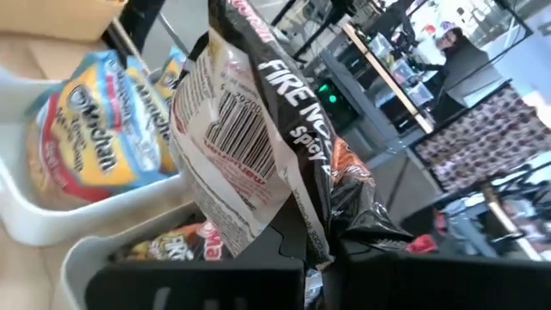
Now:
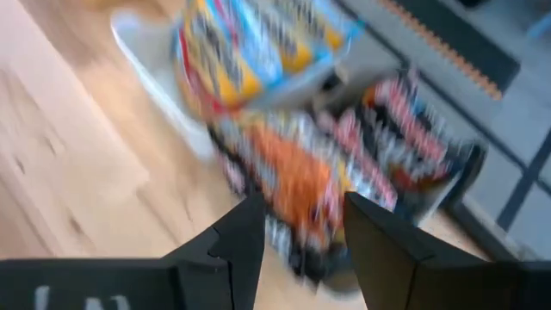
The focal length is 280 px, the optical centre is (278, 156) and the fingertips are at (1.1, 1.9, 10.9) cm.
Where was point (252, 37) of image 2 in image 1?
[137, 123]
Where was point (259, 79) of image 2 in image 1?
[134, 165]
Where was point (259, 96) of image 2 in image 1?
[128, 182]
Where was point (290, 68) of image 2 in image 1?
[167, 163]
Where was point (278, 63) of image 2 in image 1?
[157, 154]
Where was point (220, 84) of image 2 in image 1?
[85, 163]
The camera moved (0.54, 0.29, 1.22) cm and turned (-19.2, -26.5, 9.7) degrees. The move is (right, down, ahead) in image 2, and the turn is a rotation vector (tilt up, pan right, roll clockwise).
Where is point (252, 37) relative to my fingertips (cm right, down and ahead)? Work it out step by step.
Same point in image 1: (137, 123)
Lens distortion: small
With the camera's turn undone = (137, 123) rotated by (19.2, 26.5, -9.7) degrees = (261, 43)
Parallax in x = 261 - 252 = 9 px, too small to triangulate
Depth ≈ 22.9 cm
Right of the camera = (x - centre x) * depth / focal length = (252 - 278) * 22.9 / 280 = -2.1 cm
Down from the camera = (y - centre y) * depth / focal length = (37 - 156) * 22.9 / 280 = -9.7 cm
From the fingertips = (right, down, depth) - fingertips = (-2.1, -9.7, 22.9) - (1.1, 1.9, 10.9) = (-3.2, -11.6, 12.0) cm
Would closing now pinch that exact spot? no
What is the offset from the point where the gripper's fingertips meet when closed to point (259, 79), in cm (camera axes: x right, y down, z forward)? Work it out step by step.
Same point in image 1: (134, 165)
Lens distortion: small
With the camera's turn undone = (134, 165) rotated by (19.2, 26.5, -9.7) degrees = (268, 84)
Parallax in x = 268 - 259 = 9 px, too small to triangulate
Depth ≈ 21.2 cm
Right of the camera = (x - centre x) * depth / focal length = (259 - 278) * 21.2 / 280 = -1.4 cm
Down from the camera = (y - centre y) * depth / focal length = (79 - 156) * 21.2 / 280 = -5.8 cm
From the fingertips = (right, down, depth) - fingertips = (-1.4, -5.8, 21.2) - (1.1, 1.9, 10.9) = (-2.5, -7.7, 10.3) cm
Would closing now pinch that exact spot? no
